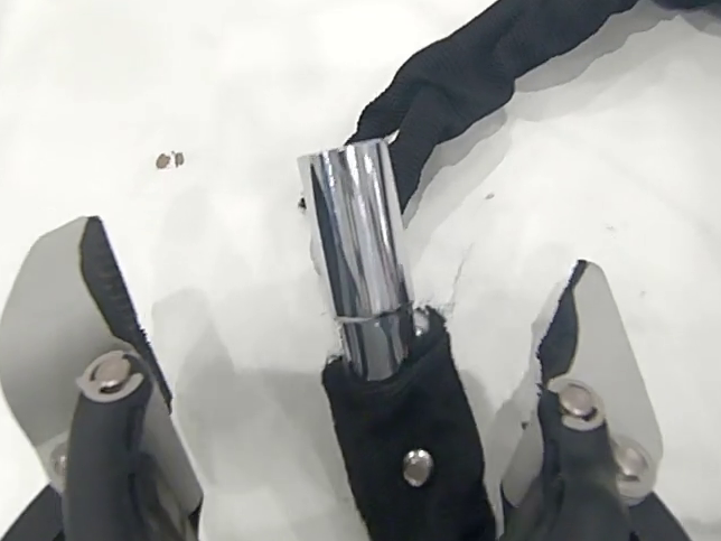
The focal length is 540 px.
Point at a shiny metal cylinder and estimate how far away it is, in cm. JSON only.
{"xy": [350, 195], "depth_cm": 10.5}
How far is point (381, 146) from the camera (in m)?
0.107
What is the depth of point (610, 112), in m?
0.146
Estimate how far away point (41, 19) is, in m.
0.199
